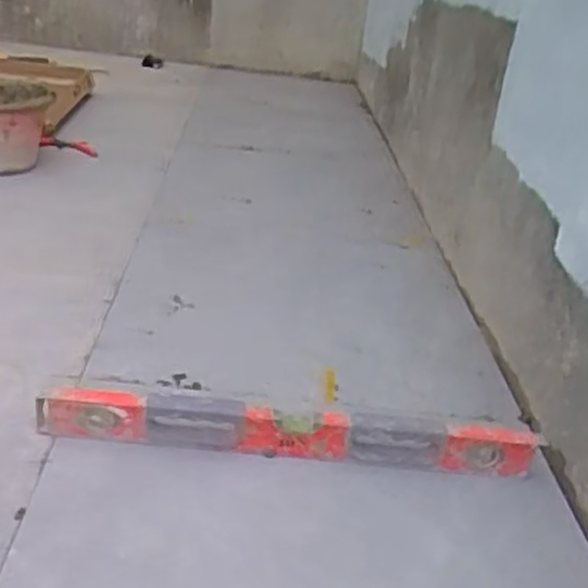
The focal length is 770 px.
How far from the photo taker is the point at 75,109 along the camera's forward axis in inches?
86.45

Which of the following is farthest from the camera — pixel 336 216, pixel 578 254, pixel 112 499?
pixel 336 216

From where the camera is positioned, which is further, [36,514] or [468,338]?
[468,338]

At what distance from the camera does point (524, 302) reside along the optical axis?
46.40 inches

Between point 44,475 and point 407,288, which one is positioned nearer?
point 44,475

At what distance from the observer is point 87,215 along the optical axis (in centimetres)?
151.4

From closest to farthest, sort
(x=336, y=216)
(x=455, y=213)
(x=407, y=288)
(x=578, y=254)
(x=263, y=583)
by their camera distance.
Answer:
(x=263, y=583), (x=578, y=254), (x=407, y=288), (x=455, y=213), (x=336, y=216)

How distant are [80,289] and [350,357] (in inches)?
17.52

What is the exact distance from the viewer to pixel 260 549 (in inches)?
29.76

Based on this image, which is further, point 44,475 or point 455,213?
point 455,213

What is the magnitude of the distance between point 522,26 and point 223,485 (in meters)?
0.966

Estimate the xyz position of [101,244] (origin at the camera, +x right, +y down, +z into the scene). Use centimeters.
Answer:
(-34.6, -9.0, 137.0)

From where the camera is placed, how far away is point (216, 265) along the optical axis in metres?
1.342

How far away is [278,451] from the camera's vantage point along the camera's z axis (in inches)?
35.43

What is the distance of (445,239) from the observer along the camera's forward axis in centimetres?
162.3

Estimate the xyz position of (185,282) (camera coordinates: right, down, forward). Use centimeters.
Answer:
(-18.2, -2.0, 127.8)

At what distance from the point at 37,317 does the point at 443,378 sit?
2.001ft

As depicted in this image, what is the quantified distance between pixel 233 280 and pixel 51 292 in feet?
0.968

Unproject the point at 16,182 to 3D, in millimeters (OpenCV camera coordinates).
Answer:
(-597, -241, 1639)

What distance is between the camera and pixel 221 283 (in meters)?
1.282

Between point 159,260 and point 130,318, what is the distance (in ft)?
0.746

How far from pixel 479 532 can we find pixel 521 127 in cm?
72.0

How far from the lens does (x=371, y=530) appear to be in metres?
0.800
